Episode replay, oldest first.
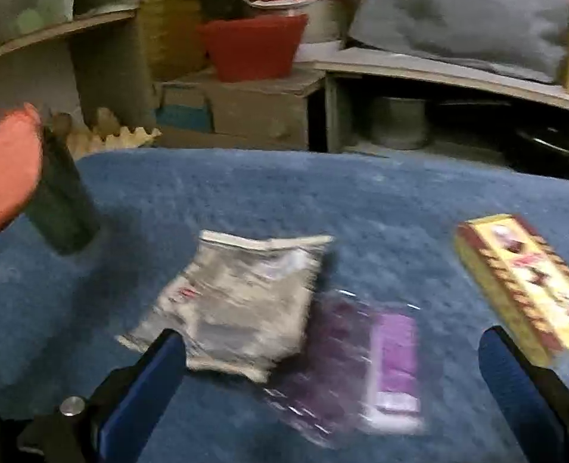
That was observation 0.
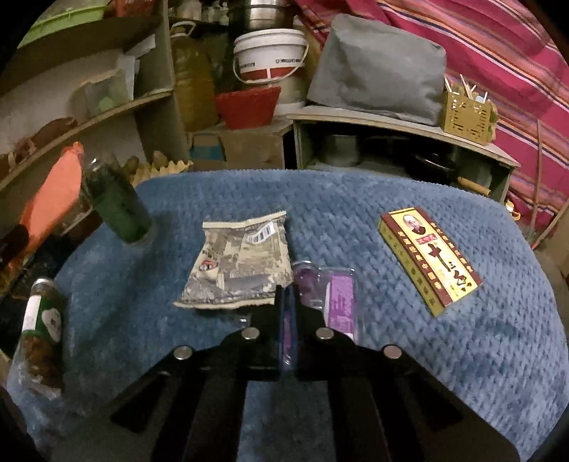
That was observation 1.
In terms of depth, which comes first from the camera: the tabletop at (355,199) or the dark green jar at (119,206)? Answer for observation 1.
the dark green jar
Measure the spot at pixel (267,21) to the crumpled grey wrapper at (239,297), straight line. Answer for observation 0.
22.8 inches
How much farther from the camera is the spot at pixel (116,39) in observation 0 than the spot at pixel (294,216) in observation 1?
14.8 inches
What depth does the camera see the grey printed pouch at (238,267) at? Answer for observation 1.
7.0 inches
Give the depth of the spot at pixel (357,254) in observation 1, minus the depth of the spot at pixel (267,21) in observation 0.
-15.5 inches
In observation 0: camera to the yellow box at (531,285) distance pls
7.1 inches
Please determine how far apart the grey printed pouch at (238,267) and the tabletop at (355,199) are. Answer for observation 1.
6.6 inches
